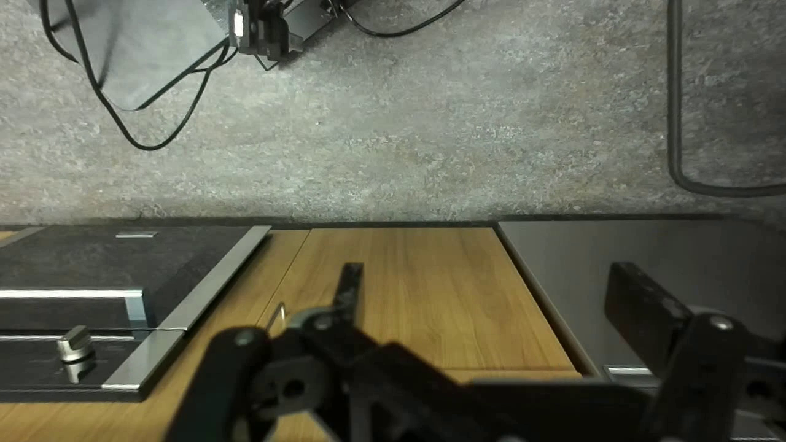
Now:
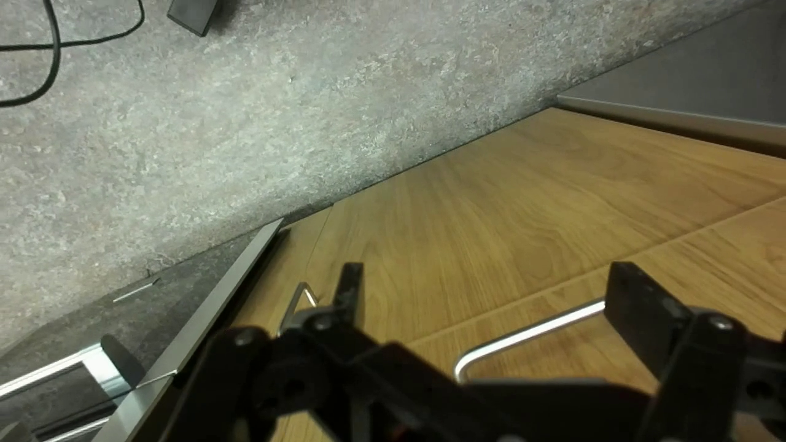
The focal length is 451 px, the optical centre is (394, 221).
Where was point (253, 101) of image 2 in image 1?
[283, 125]
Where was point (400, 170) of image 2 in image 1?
[370, 222]
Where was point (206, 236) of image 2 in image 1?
[200, 207]
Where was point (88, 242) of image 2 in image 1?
[101, 171]
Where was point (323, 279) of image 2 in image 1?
[292, 300]
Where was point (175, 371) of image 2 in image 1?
[185, 328]
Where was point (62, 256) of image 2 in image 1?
[75, 173]
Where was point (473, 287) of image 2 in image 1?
hidden
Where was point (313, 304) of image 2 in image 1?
[283, 317]
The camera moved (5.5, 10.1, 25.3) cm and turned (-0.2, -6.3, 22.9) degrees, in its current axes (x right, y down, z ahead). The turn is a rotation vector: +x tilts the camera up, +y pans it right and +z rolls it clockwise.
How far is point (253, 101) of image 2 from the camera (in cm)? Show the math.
In image 1: (283, 125)
Lens distortion: small
With the camera's turn undone = (283, 125) rotated by (0.2, 6.3, -22.9) degrees = (305, 166)
Shift in y = 166 − 101 = 65 px
Pixels from centre = 166 − 221 = -55 px
Depth = (focal length × move down − pixels from centre × move ahead) / shift = (451 × 10.1 − (-55) × 25.3) / 65 = (4555.1 − (-1391.5)) / 65 = 5946.6 / 65 = 91.5 cm
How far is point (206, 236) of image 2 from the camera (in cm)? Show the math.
In image 1: (200, 207)
Lens distortion: small
With the camera's turn undone = (200, 207) rotated by (0.2, 6.3, -22.9) degrees = (264, 270)
Shift in x = 264 − 206 = 58 px
Pixels from centre = 264 − 394 = -130 px
Depth = (focal length × move right − pixels from centre × move ahead) / shift = (451 × 5.5 − (-130) × 25.3) / 58 = (2480.5 − (-3289)) / 58 = 5769.5 / 58 = 99.5 cm
